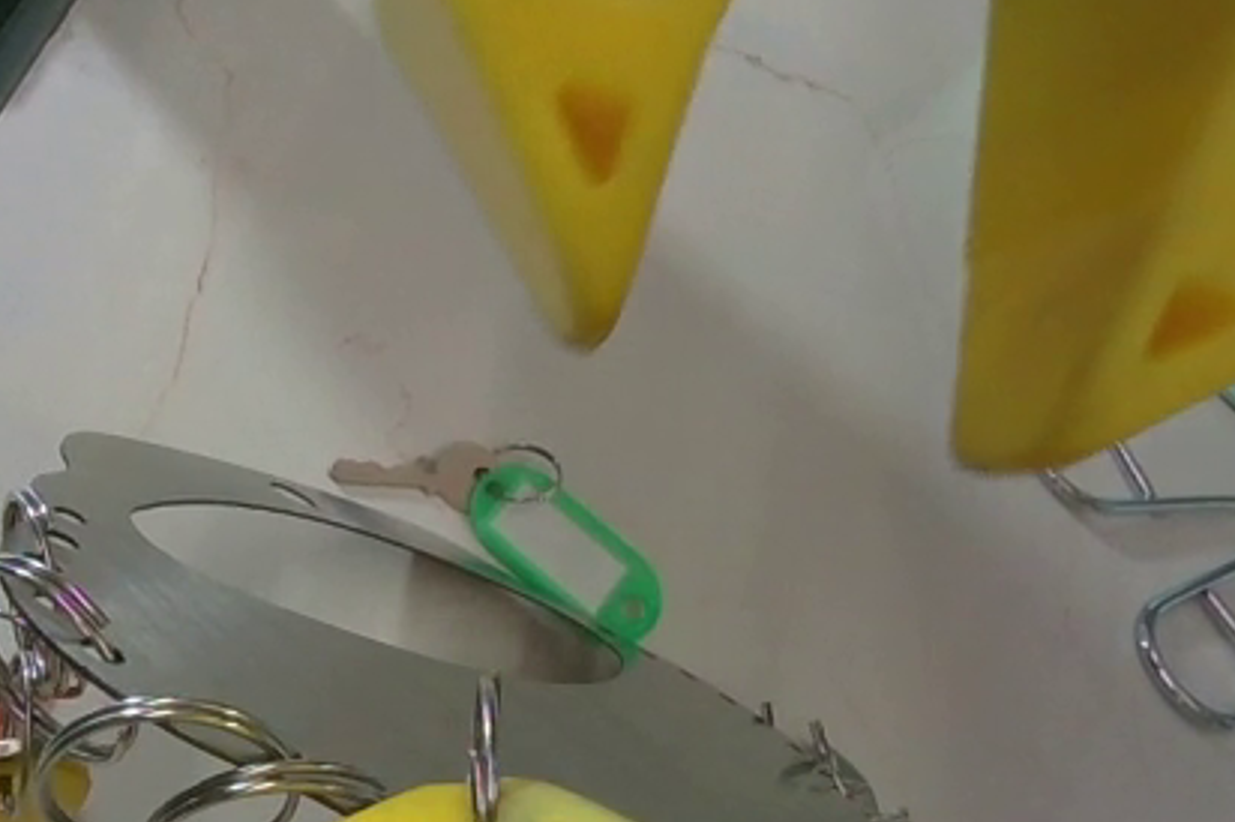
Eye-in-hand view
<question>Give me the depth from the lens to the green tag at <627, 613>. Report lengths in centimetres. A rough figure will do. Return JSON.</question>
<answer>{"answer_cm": 26}</answer>
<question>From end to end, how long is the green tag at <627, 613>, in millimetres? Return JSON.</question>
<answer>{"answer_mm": 50}</answer>
